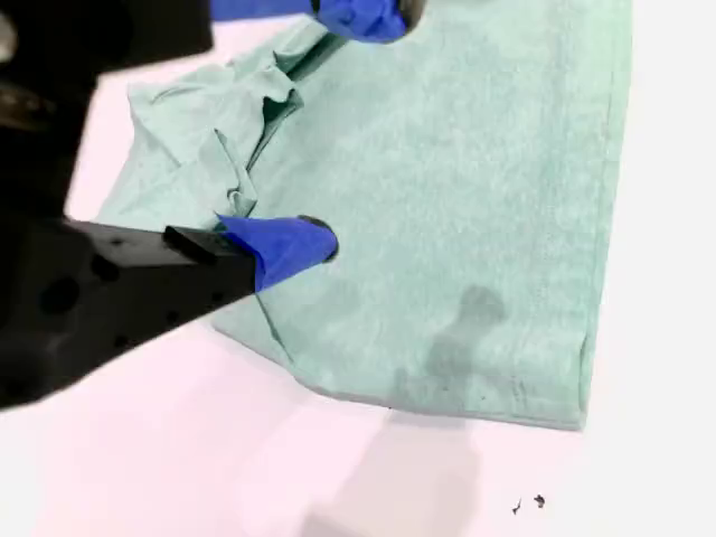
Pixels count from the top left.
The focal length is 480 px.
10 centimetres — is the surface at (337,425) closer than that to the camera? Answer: no
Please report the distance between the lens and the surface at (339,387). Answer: Maybe 18.2 centimetres.
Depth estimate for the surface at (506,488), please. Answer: The camera is 14.5 centimetres from the surface at (506,488).
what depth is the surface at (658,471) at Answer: 12.7 centimetres, roughly.
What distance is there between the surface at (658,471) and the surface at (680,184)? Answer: Looks like 9.1 centimetres.
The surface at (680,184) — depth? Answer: I'd say 15.0 centimetres.
